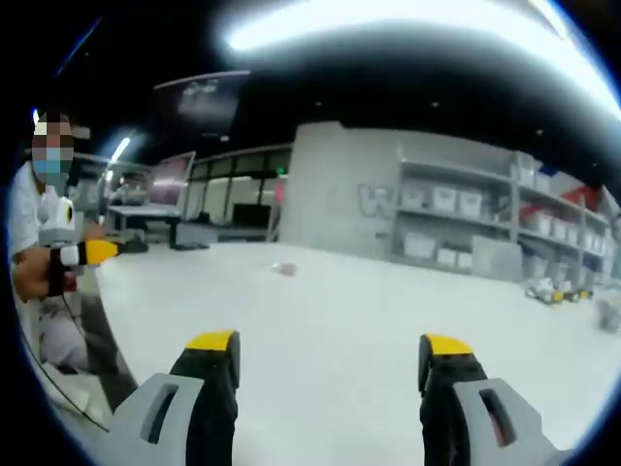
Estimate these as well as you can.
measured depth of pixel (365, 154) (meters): 3.321
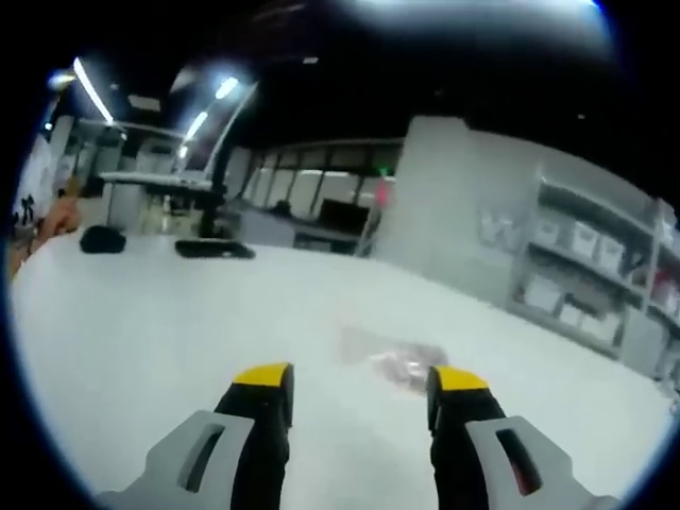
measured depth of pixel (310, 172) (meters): 4.455
